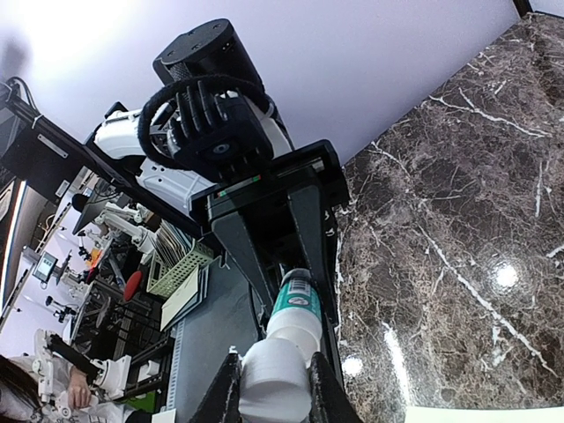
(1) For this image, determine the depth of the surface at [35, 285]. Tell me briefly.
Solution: 256.3cm from the camera.
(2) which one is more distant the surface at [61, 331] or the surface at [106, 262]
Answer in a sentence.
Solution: The surface at [106, 262] sits farther back.
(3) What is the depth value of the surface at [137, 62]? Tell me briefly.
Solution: About 51.4cm from the camera.
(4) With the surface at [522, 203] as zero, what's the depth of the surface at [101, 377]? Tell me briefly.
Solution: Roughly 48.5cm farther from the camera.
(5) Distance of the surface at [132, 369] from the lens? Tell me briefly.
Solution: Depth: 83.6cm.
